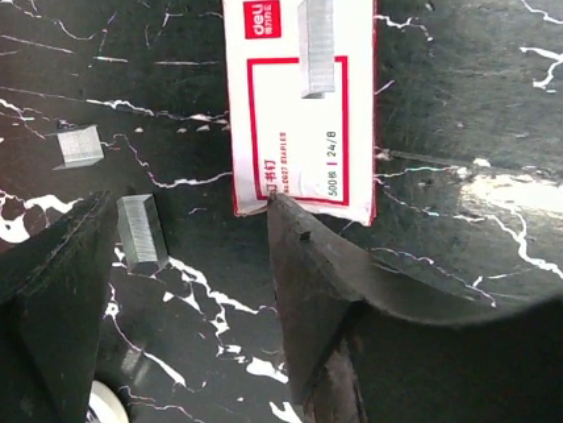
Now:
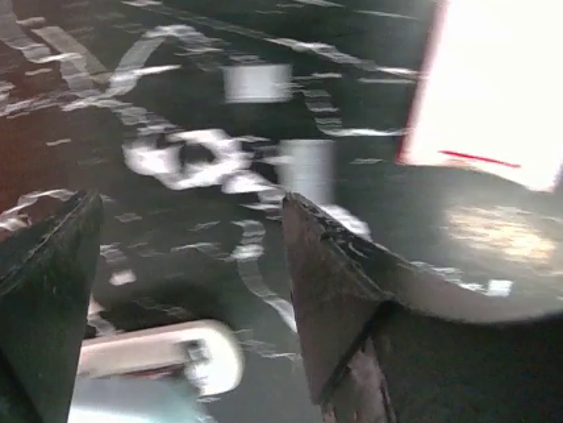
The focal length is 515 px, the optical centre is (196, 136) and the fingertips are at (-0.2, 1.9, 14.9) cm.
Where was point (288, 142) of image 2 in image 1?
[122, 199]
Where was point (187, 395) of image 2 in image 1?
out of view
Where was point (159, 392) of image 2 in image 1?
out of view
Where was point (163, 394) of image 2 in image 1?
out of view
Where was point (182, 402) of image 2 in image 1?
out of view
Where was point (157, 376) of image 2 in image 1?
out of view
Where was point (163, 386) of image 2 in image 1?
out of view
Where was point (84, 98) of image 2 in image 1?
out of view
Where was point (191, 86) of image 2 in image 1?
[28, 154]
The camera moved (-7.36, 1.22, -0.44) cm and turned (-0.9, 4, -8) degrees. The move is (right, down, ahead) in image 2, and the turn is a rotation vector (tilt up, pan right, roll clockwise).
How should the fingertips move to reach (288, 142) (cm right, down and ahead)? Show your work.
Match in image 1: (122, 199)
Lens distortion: small
Corrected for the turn = (122, 199) rotated by (0.9, -4, 8) degrees = (78, 178)
Shift in x = 78 - 288 = -210 px
Pixels from centre = 78 - 196 = -118 px
Depth = (focal length * move right - pixels from centre * move ahead) / shift = (515 * (-7.36) - (-118) * (-0.44)) / (-210) = (-3790.4 - 51.92) / (-210) = -3842.32 / (-210) = 18.3 cm
Right of the camera = (x - centre x) * depth / focal length = (288 - 196) * 18.3 / 515 = 3.3 cm
Down from the camera = (y - centre y) * depth / focal length = (142 - 136) * 18.3 / 515 = 0.2 cm
From the fingertips = (right, down, depth) - fingertips = (3.3, 0.2, 18.3) - (-0.2, 1.9, 14.9) = (3.5, -1.7, 3.4) cm
Is that point where the fingertips would close? no
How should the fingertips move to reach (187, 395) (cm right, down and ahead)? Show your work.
Match in image 1: out of view, so can't triangulate
Estimated depth ~ 17.5 cm
Right of the camera = (x - centre x) * depth / focal length = (187 - 196) * 17.5 / 515 = -0.3 cm
Down from the camera = (y - centre y) * depth / focal length = (395 - 136) * 17.5 / 515 = 8.8 cm
From the fingertips = (right, down, depth) - fingertips = (-0.3, 8.8, 17.5) - (-0.2, 1.9, 14.9) = (-0.1, 6.9, 2.6) cm
Is that point where the fingertips would close? no
